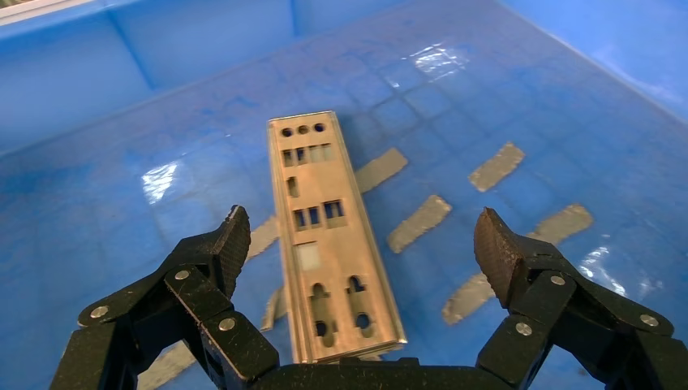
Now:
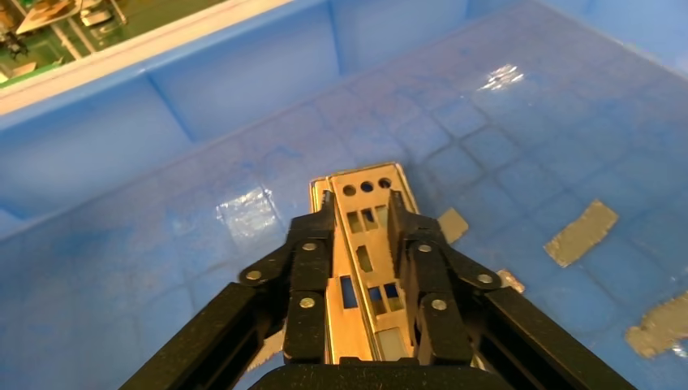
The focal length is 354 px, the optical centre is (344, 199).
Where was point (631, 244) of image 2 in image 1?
[533, 174]
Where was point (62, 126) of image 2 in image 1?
[15, 57]
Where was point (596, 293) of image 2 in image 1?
[506, 210]
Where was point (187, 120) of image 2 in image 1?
[147, 66]
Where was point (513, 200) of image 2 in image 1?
[444, 142]
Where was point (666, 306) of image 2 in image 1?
[555, 218]
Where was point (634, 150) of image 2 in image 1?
[538, 106]
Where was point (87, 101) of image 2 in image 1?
[44, 34]
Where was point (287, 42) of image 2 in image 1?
out of view
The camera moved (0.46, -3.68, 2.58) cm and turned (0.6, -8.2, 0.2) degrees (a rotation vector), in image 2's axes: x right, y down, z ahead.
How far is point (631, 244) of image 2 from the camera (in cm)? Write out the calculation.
In image 1: (533, 174)
Lens distortion: small
Corrected for the turn = (533, 174) rotated by (-0.6, 8.2, -0.2) degrees = (604, 175)
Disparity in y = 175 - 244 = -69 px
Pixels from centre = 175 - 199 = -24 px
Depth = (focal length * move down - pixels from centre * move ahead) / disparity = (354 * (-3.68) - (-24) * 2.58) / (-69) = (-1302.72 - (-61.92)) / (-69) = -1240.8 / (-69) = 18.0 cm
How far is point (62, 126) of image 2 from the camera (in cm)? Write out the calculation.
In image 1: (15, 57)
Lens distortion: small
Corrected for the turn = (15, 57) rotated by (-0.6, 8.2, -0.2) degrees = (99, 77)
Disparity in y = 77 - 126 = -49 px
Pixels from centre = 77 - 199 = -122 px
Depth = (focal length * move down - pixels from centre * move ahead) / disparity = (354 * (-3.68) - (-122) * 2.58) / (-49) = (-1302.72 - (-314.76)) / (-49) = -987.96 / (-49) = 20.2 cm
